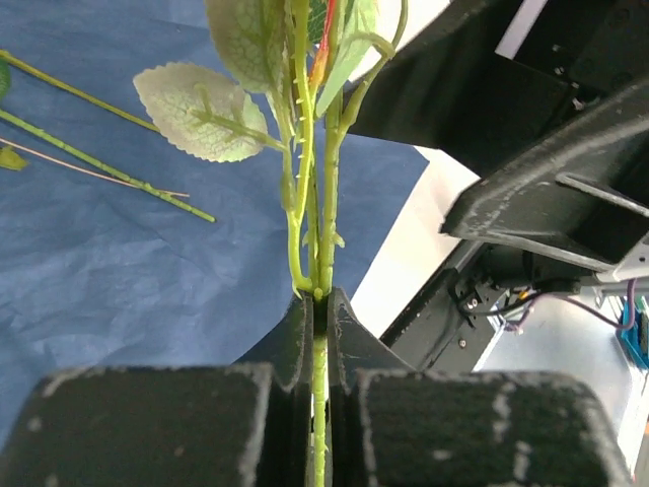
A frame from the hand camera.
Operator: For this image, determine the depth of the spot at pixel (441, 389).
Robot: The spot at pixel (441, 389) sits about 3.3 centimetres away.
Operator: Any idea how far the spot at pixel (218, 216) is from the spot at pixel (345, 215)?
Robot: That's roughly 13.8 centimetres.
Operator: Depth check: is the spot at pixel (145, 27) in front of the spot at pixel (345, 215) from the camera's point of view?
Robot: yes
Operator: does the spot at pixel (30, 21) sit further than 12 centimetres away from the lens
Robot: yes
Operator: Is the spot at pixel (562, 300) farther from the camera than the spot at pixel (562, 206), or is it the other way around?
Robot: The spot at pixel (562, 300), by depth.
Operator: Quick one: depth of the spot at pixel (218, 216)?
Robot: It's about 35.5 centimetres away.
